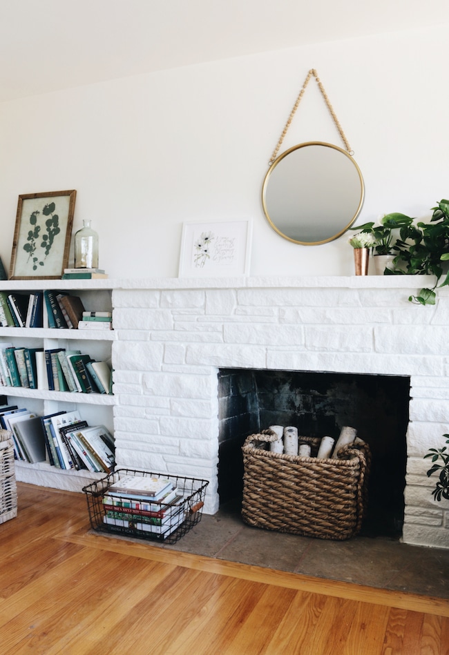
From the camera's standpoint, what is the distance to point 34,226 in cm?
315

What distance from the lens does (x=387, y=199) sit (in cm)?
237

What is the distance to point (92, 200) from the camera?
9.82ft

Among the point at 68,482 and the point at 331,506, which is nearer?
the point at 331,506

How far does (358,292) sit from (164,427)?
1.16 m

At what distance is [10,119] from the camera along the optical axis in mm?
3256

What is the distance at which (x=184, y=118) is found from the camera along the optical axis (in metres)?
2.75

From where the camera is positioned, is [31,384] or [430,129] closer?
[430,129]

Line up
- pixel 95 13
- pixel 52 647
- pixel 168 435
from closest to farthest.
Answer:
pixel 52 647 → pixel 95 13 → pixel 168 435

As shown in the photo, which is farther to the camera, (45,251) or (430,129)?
(45,251)

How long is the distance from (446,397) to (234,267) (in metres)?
1.12

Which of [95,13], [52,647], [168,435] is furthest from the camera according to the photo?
[168,435]

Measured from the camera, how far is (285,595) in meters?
1.86

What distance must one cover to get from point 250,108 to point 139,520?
6.59ft

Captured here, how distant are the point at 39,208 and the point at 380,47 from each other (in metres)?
2.03

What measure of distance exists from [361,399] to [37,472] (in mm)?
1863

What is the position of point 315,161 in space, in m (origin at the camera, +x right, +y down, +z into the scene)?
(0.42, -0.78, 2.48)

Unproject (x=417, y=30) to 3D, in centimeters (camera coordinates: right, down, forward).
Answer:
(84, -129, 230)

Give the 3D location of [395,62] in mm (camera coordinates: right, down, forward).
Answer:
(756, -1172, 2342)

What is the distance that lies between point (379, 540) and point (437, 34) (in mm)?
2202

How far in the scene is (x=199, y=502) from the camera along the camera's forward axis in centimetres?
246

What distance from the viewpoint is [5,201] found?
329 centimetres

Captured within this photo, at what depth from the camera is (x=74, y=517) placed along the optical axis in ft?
8.45
